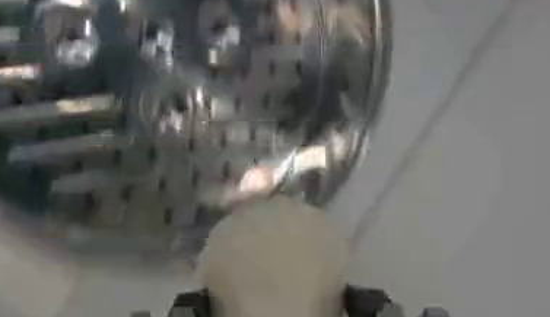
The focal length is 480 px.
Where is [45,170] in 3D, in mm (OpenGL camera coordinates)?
(-141, -7, -286)

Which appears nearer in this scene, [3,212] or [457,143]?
[3,212]

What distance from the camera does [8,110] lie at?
0.276m

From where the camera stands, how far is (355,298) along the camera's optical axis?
193 millimetres

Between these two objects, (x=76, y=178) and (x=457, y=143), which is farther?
(x=457, y=143)

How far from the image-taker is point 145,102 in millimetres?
320

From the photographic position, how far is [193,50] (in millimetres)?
334

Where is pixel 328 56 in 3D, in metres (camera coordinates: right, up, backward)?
(0.040, 0.076, -0.363)

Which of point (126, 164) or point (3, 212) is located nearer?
point (3, 212)

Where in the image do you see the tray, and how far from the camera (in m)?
(117, 72), 0.309 m

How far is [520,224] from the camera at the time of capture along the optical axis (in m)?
0.496

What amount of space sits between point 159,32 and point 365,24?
142 millimetres

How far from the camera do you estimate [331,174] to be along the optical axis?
307mm

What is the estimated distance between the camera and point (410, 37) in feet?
2.116

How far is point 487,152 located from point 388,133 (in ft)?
0.396

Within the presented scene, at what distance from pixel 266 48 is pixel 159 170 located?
0.121m

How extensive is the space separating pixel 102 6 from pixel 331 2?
0.531ft

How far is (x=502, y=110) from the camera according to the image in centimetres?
58.7
